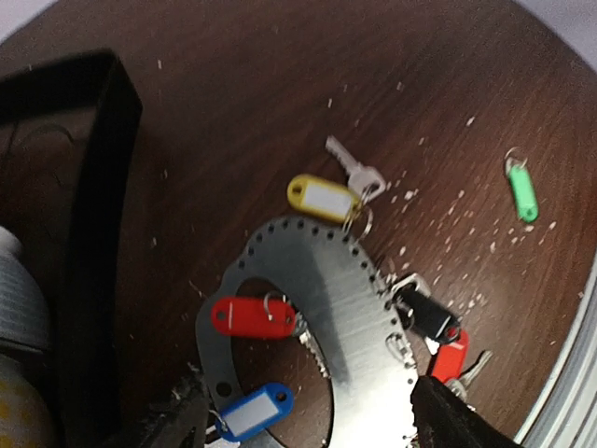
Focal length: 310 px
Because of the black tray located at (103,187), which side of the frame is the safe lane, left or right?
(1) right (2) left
(1) right
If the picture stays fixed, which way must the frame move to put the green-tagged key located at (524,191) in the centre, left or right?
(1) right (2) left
(1) right
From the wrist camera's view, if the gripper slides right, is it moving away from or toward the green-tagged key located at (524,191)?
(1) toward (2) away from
(1) toward
